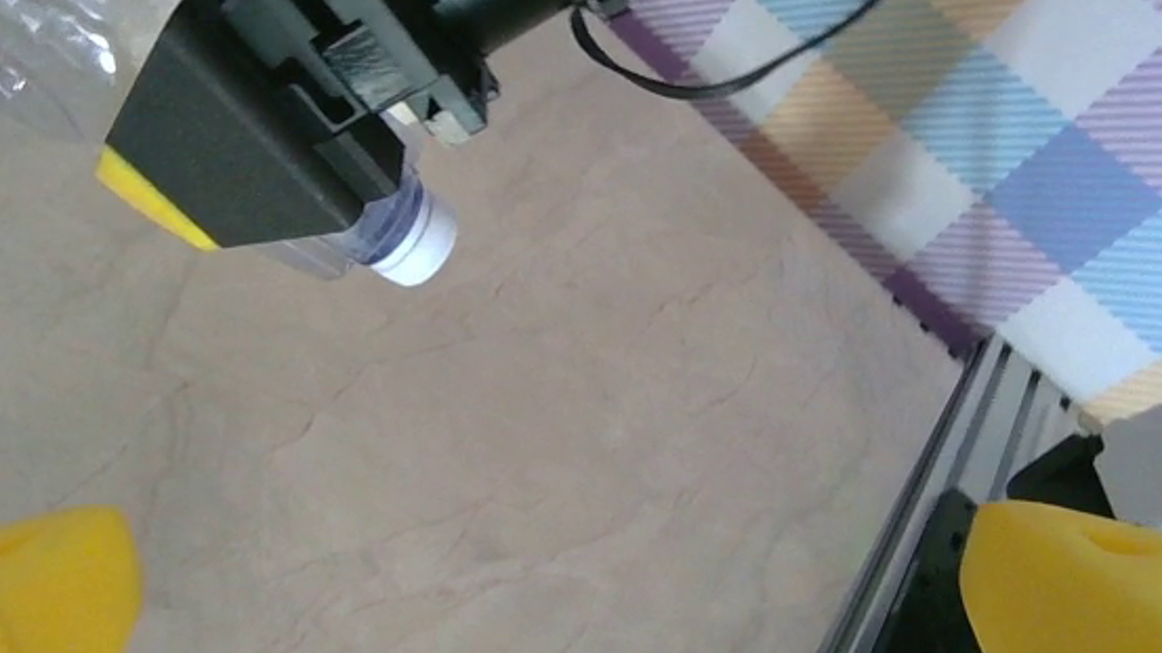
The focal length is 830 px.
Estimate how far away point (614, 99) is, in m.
0.65
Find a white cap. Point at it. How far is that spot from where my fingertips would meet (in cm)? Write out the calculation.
Where the fingertips would meet: at (549, 550), depth ≈ 9.3 cm
White cap: at (421, 255), depth ≈ 25.7 cm
Forward = object depth - fingertip depth = 25.7 - 9.3 = 16.4 cm
Right of the fingertips ≈ -3.8 cm
Down from the fingertips ≈ -3.0 cm
Total distance = √(forward² + right² + down²) = √(16.4² + (-3.8)² + (-3.0)²) = 17.1 cm
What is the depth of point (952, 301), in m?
0.70
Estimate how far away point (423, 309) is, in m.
0.43
